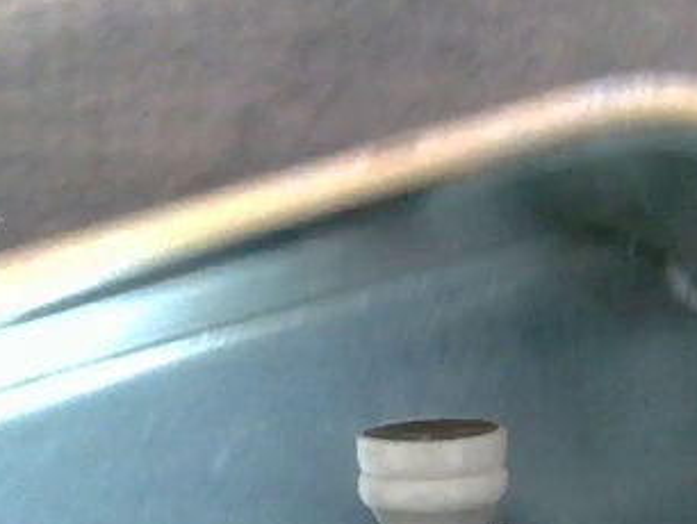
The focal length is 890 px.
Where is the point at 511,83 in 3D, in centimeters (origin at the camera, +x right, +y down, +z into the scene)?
(2.2, -2.4, 11.7)

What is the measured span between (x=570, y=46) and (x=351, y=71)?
3.0 cm

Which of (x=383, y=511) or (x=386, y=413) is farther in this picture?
(x=386, y=413)

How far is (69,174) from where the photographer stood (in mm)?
123

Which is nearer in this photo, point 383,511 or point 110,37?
point 383,511

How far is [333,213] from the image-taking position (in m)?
0.116

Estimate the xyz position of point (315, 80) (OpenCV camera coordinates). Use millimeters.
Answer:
(-4, -24, 121)

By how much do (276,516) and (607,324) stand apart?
0.156ft

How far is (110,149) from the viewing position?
0.123 metres

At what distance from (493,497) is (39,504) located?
0.059m

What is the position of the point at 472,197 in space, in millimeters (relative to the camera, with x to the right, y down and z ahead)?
(16, -8, 114)

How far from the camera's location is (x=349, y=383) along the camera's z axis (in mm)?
112

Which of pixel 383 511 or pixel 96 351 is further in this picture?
pixel 96 351

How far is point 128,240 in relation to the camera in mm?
119

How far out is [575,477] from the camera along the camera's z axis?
0.350 feet

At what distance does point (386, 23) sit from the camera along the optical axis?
121 millimetres

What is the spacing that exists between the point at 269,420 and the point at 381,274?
0.076 ft

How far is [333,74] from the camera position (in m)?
0.121

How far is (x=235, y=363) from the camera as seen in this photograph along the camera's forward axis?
0.376 ft

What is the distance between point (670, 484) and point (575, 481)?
0.012m
